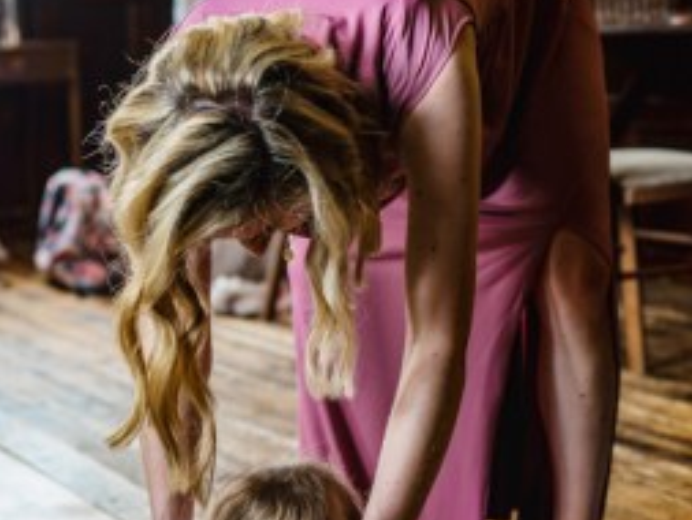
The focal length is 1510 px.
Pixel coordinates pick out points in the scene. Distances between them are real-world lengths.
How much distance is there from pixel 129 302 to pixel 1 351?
2.67m

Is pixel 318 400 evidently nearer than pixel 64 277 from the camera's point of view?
Yes

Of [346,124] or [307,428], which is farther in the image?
[307,428]

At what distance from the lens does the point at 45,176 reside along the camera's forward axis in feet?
20.7

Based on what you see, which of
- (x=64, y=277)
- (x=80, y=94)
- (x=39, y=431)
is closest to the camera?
(x=39, y=431)

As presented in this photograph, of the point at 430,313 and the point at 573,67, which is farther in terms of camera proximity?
the point at 573,67

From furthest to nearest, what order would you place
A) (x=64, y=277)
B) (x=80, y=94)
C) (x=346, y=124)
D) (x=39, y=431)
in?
1. (x=80, y=94)
2. (x=64, y=277)
3. (x=39, y=431)
4. (x=346, y=124)

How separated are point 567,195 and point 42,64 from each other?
12.9 ft

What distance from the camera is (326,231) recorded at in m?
1.29

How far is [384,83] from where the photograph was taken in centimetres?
143

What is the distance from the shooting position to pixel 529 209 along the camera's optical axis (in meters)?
1.94

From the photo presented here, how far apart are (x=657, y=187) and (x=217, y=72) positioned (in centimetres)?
193

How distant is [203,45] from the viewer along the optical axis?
1330 millimetres

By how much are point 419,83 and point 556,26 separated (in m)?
0.56

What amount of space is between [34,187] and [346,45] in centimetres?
503

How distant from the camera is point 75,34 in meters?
6.22

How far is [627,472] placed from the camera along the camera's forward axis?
268 centimetres

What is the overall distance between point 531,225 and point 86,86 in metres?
4.62

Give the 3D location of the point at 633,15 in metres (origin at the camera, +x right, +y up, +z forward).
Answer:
(0.71, 0.60, 3.74)

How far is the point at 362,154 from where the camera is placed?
1.35 m

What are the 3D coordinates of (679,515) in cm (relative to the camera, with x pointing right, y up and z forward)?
(54, -42, 244)

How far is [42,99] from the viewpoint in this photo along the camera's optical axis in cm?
627

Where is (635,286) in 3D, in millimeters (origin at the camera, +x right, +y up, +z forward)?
(641, -58, 3340)
